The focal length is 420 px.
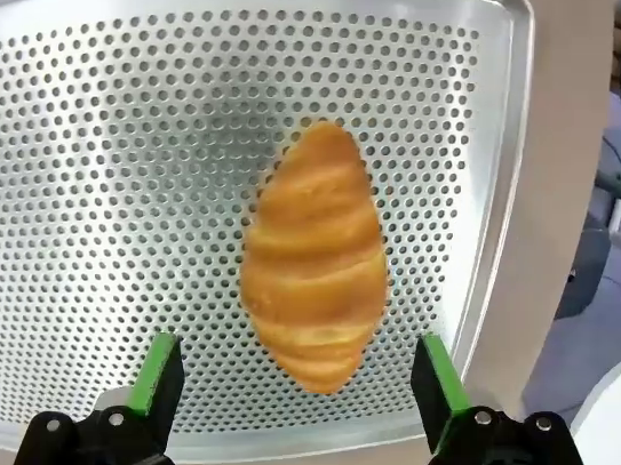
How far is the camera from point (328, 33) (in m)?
0.176

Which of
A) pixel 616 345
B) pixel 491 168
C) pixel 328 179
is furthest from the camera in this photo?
pixel 616 345

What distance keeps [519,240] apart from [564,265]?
0.056 m

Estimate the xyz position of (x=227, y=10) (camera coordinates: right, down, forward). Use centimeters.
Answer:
(-3.6, -9.8, 16.3)

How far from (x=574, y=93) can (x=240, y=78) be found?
0.639 ft

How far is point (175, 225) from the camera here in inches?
7.82

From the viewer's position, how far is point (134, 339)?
0.221 m

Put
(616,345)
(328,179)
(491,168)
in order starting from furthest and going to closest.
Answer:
(616,345)
(491,168)
(328,179)

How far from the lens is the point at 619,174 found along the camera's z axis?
1.310 m

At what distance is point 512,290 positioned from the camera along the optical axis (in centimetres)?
25.8

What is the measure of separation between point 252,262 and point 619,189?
154.4 centimetres

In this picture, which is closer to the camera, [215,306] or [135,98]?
[135,98]

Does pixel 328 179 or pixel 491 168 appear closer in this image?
pixel 328 179

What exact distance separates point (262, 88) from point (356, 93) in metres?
0.045

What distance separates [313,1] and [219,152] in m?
0.083

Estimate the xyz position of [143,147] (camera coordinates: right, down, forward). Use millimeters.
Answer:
(-78, -39, 180)

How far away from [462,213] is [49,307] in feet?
0.799

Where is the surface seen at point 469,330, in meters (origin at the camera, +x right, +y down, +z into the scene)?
(0.105, 0.065, 0.254)

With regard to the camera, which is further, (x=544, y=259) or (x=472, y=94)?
(x=544, y=259)

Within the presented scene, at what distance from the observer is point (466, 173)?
215 mm

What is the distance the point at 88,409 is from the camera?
239mm

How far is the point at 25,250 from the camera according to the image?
189mm

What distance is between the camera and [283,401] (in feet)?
0.852
